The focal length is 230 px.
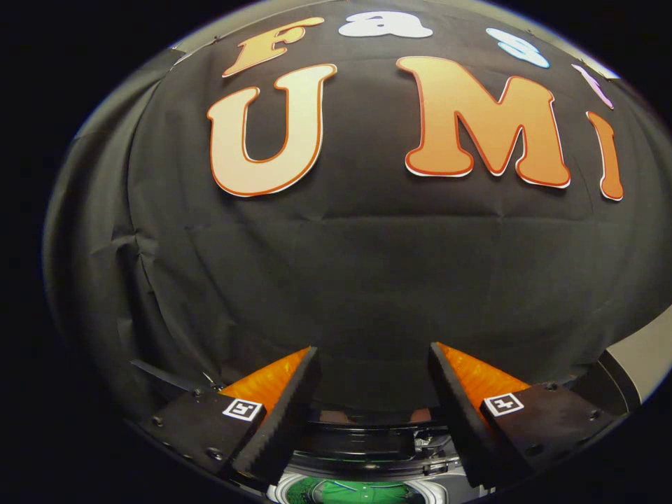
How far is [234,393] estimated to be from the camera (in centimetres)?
8.1

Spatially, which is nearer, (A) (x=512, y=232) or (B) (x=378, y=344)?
(A) (x=512, y=232)

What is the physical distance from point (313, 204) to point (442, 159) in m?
0.256

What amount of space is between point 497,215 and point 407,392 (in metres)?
0.597

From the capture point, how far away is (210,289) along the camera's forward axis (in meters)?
0.584

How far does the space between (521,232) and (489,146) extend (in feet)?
0.679

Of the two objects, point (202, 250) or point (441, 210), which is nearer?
point (441, 210)

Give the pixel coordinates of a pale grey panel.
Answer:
(654, 346)

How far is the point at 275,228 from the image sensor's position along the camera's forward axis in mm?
464

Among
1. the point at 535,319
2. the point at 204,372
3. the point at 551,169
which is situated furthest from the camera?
the point at 204,372

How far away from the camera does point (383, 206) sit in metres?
0.398

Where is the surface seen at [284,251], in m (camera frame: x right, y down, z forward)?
(-0.109, -0.001, 0.475)

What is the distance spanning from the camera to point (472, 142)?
1.045 feet

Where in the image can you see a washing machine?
(367, 444)

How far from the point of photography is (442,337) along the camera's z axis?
452mm

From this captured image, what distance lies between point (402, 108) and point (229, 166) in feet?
1.255

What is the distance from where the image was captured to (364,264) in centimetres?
44.1

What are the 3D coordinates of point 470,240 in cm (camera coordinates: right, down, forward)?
(25.0, -2.8, 37.7)

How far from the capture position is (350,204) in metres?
0.411
